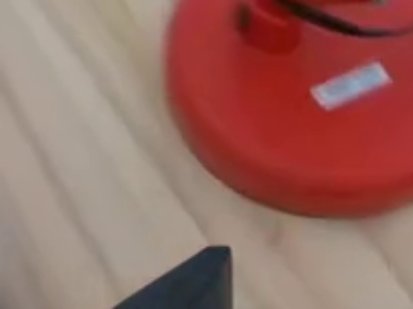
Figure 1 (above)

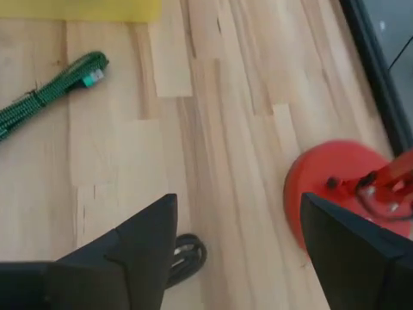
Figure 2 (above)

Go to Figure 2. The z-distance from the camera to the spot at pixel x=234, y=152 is 31.7 cm.
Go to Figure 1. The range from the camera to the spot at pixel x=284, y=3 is 24.7 cm.
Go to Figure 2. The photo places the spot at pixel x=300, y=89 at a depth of 36.1 cm.
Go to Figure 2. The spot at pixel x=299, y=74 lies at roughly 36.8 cm from the camera.
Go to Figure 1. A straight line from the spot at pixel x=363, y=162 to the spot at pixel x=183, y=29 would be 9.7 cm long.
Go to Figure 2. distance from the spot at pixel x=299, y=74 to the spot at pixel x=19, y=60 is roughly 33.0 cm
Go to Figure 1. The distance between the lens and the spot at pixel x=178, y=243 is 26.9 cm.
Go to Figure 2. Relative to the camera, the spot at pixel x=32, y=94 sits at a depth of 27.6 cm.
